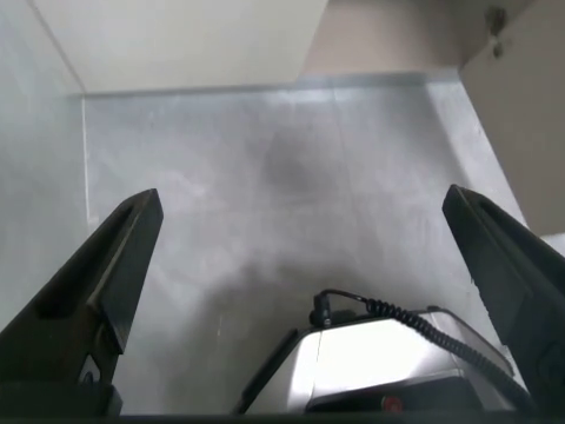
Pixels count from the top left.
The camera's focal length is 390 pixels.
Question: From the camera's point of view, is the surface at (x=343, y=329) more than 40cm away?
Answer: Yes

Question: From where this photo was taken, how far away is the surface at (x=98, y=165) in centimeters?
Answer: 75.2cm

Question: Where along the depth axis is the surface at (x=268, y=333), counting from the camera in centimeters?
Answer: 77.9cm

